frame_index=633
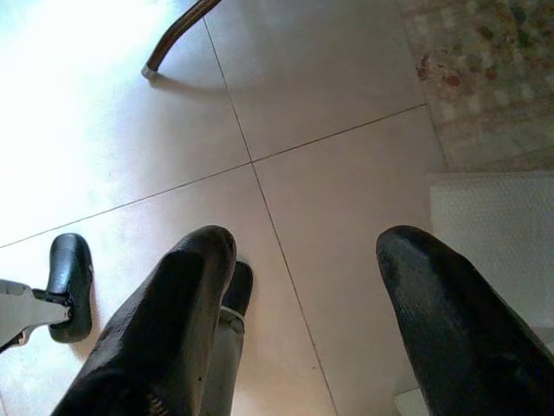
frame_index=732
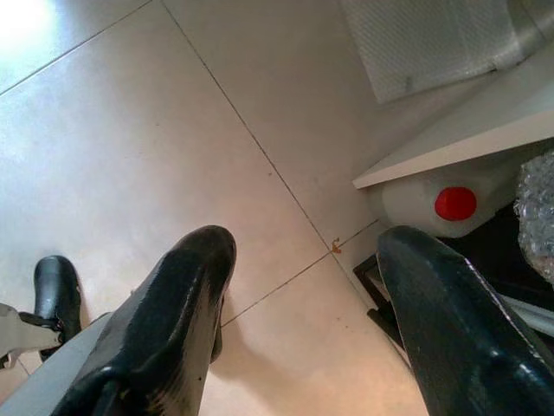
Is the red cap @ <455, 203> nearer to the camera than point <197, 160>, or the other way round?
The red cap @ <455, 203>
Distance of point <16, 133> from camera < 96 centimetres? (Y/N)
Y
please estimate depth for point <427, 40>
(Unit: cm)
67 centimetres
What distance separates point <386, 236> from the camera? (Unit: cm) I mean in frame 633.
10 centimetres
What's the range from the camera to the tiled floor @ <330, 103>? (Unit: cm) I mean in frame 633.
66 centimetres
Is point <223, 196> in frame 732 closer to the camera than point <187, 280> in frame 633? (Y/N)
N
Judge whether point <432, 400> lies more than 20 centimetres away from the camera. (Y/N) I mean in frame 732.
N
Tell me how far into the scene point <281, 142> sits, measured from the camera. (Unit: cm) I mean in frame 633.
65 centimetres
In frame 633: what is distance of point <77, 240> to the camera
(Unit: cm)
64 centimetres
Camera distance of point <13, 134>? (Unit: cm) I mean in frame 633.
65 centimetres
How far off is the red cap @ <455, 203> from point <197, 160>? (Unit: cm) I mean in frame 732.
45 centimetres
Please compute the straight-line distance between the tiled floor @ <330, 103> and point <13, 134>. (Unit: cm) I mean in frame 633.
60 centimetres
